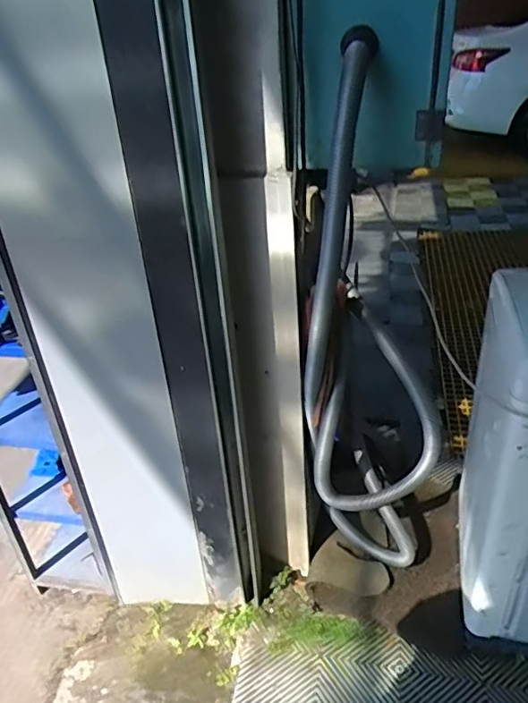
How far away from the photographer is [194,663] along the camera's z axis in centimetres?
140.1

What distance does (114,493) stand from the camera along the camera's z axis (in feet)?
4.98

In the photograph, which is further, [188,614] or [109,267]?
[188,614]

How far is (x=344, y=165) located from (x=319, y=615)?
1147mm

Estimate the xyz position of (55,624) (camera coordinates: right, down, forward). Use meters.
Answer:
(-0.599, 0.787, 1.589)

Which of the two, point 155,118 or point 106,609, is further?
point 106,609

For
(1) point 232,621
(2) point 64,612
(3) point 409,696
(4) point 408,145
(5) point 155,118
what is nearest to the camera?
(5) point 155,118

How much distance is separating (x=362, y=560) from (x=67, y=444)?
874mm

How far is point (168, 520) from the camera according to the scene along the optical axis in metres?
1.59

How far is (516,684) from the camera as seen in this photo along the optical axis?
131.9 centimetres

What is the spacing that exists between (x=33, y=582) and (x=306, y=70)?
157.4 centimetres

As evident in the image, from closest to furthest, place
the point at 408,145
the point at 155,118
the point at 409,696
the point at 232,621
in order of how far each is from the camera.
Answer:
the point at 155,118
the point at 408,145
the point at 409,696
the point at 232,621

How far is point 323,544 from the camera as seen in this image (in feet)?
5.24

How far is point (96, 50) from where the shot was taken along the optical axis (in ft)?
3.03

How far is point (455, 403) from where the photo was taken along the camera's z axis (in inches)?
91.40

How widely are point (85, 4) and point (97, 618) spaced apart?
4.948 feet

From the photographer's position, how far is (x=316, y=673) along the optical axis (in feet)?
4.46

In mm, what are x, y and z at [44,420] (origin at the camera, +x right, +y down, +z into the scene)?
(-541, 171, 1360)

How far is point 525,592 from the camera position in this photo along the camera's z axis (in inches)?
48.86

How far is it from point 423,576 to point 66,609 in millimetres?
1042

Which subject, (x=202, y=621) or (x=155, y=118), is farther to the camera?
(x=202, y=621)

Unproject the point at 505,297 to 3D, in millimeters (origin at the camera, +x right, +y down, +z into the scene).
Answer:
(517, -116, 1183)

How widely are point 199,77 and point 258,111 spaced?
0.473 ft
